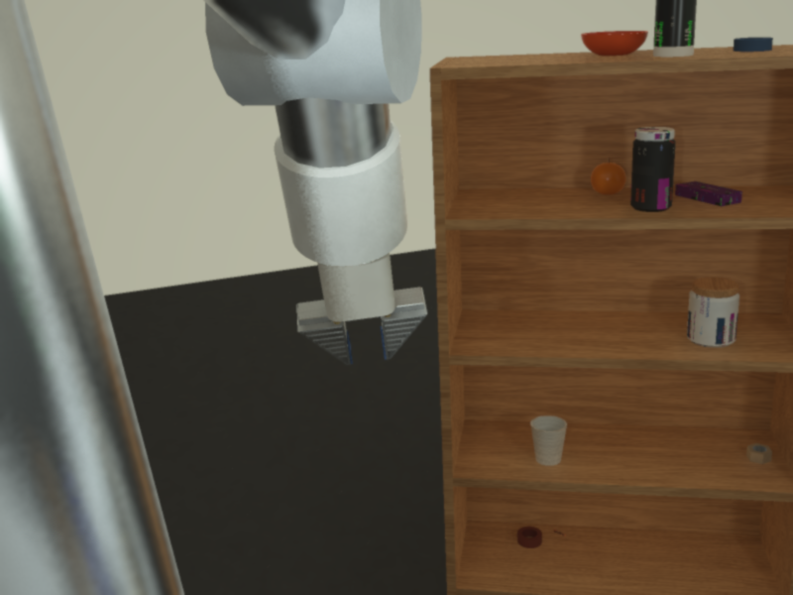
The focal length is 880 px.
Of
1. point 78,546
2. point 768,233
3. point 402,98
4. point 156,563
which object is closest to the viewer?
point 78,546

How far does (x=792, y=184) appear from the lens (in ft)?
5.224

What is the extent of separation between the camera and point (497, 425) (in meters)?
1.821

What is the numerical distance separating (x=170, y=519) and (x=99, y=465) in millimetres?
2342

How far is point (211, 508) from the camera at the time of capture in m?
2.518

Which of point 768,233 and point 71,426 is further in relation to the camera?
point 768,233

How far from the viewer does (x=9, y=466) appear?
0.253 m

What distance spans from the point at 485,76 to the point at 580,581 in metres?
0.986

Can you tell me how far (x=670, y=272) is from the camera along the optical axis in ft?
5.516

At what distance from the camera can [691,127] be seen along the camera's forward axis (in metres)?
1.588

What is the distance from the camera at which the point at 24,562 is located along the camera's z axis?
26.8cm

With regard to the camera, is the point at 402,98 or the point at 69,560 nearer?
the point at 69,560

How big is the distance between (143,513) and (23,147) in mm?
128

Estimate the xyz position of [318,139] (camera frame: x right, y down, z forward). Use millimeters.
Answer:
(-42, -86, 479)

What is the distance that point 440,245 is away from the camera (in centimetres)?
149.0

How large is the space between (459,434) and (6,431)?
60.60 inches

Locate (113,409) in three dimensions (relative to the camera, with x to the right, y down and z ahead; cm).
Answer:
(-8.8, 3.5, 27.3)

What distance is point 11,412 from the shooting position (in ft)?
0.808

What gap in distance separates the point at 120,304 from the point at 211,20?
13.253 feet

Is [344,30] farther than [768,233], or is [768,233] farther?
[768,233]

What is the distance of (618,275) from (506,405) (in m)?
0.358

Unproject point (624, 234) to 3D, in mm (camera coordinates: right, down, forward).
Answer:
(434, -120, 1672)

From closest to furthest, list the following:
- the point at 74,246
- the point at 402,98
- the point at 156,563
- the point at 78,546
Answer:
the point at 74,246, the point at 78,546, the point at 156,563, the point at 402,98
